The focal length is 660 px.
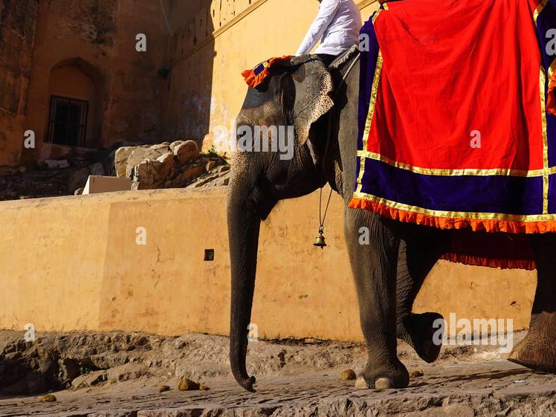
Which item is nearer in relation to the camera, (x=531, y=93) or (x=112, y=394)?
(x=531, y=93)

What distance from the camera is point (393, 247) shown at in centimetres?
359

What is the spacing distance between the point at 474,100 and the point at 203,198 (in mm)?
4280

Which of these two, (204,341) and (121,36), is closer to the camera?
(204,341)

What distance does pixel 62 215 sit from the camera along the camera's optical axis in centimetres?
803

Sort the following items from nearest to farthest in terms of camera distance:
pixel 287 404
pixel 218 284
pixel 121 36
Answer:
1. pixel 287 404
2. pixel 218 284
3. pixel 121 36

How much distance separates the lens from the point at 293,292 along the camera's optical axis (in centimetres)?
683

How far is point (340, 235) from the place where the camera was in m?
6.82

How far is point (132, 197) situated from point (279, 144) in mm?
3998

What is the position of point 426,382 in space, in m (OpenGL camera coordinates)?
(0.87, -1.02, -3.95)

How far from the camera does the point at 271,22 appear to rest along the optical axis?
15.4 meters

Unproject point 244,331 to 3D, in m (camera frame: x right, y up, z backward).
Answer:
(-0.20, -0.72, -3.91)

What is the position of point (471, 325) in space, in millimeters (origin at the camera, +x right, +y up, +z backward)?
(1761, -1058, -6126)

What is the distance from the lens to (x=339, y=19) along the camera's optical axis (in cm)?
459

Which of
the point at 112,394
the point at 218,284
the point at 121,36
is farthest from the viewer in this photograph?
the point at 121,36

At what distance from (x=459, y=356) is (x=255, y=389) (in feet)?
8.25

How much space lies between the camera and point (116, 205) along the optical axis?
7.74 metres

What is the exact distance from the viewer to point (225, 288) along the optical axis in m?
7.09

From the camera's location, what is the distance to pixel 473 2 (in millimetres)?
3764

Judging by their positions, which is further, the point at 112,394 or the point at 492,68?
the point at 112,394

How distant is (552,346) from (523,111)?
4.02 feet

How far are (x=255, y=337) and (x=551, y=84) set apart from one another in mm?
4176

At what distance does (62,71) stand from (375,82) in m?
17.7
